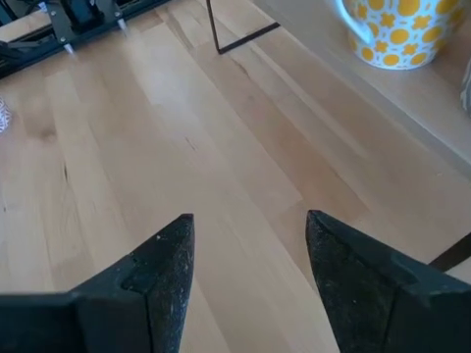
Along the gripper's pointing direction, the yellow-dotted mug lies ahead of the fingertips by 117 millimeters.
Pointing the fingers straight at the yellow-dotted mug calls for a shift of 102 millimeters right and 73 millimeters up.
